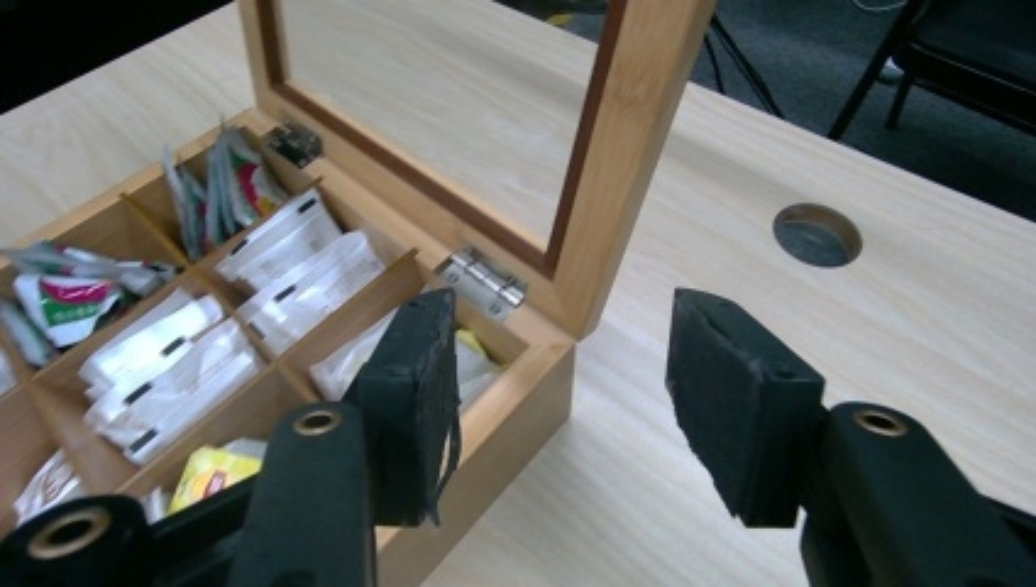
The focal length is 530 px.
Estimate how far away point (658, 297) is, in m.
0.30
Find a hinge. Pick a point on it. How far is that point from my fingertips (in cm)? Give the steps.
Where the fingertips would meet: pixel (559, 324), depth ≈ 11.2 cm
Hinge: pixel (489, 287), depth ≈ 21.6 cm
Forward = object depth - fingertip depth = 21.6 - 11.2 = 10.4 cm
Right of the fingertips ≈ -2.0 cm
Down from the fingertips ≈ -0.9 cm
Distance = sqrt(forward^2 + right^2 + down^2) = sqrt(10.4^2 + (-2.0)^2 + (-0.9)^2) = 10.6 cm
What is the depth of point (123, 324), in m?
0.22
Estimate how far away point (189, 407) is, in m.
0.19
